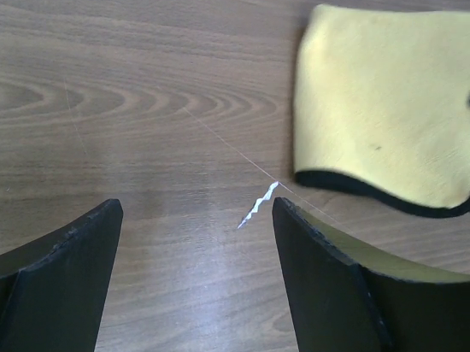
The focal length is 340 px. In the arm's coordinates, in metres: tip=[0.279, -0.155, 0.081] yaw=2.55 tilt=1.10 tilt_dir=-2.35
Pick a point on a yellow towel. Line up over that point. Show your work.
Yellow towel: at (381, 105)
Spot straight below the gripper: (157, 214)
Offset right in the image ≈ 0.172 m
Offset up in the image ≈ 0.086 m
Image right, in the arm's axes = (cos(yaw), sin(yaw)) = (cos(2.55), sin(2.55)) = (-0.830, 0.558)
Image up, in the arm's axes = (-sin(yaw), cos(yaw)) = (-0.558, -0.830)
Move = offset right × image right + offset up × image up = 0.172 × (-0.830, 0.558) + 0.086 × (-0.558, -0.830) = (-0.191, 0.025) m
Goal = tip + move = (0.279, -0.155) + (-0.191, 0.025) = (0.088, -0.130) m
Length of the move = √((-0.191)² + 0.025²) = 0.193 m
Lined up before moving (within 0.02 m)? 0.193 ≥ 0.02, so no
